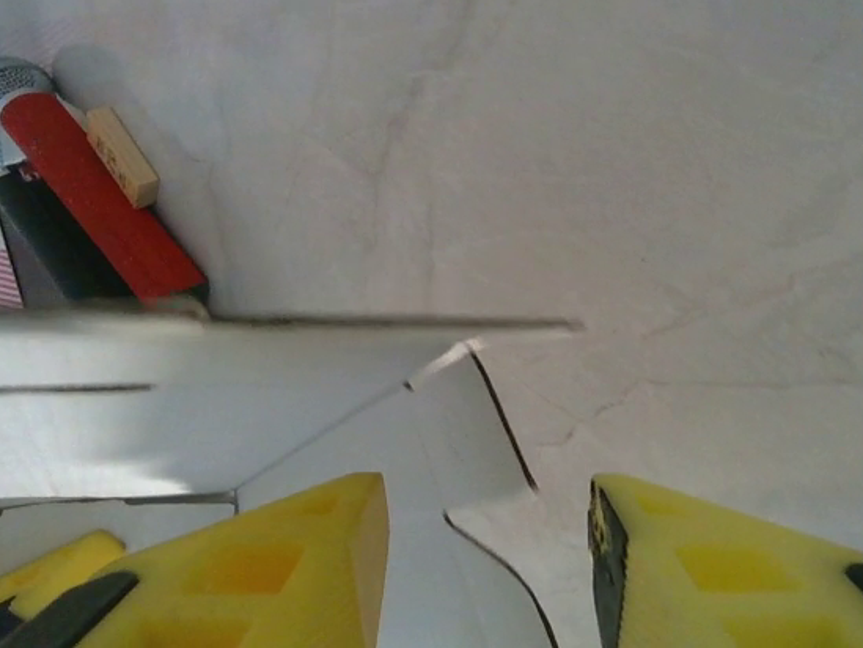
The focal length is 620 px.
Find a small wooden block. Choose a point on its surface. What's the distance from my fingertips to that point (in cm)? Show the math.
Where the fingertips would meet: at (486, 505), depth ≈ 9.3 cm
Small wooden block: at (112, 140), depth ≈ 38.5 cm
Ahead = object depth - fingertip depth = 38.5 - 9.3 = 29.2 cm
Right of the fingertips ≈ -23.0 cm
Down from the fingertips ≈ -11.8 cm
Total distance = sqrt(ahead^2 + right^2 + down^2) = sqrt(29.2^2 + (-23.0)^2 + (-11.8)^2) = 39.0 cm
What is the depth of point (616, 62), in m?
0.156
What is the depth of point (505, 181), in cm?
19.7
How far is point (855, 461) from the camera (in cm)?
15.7
